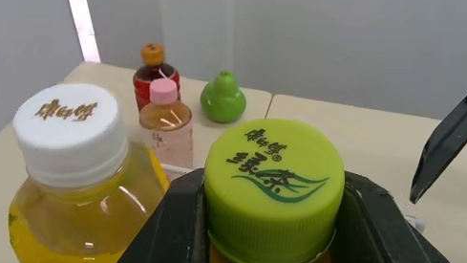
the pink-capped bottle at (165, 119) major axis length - 10.4 centimeters.
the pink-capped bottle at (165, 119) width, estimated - 5.7 centimeters.
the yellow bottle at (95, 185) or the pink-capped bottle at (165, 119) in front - The yellow bottle.
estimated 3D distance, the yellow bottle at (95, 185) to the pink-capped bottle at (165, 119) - 30.7 centimeters.
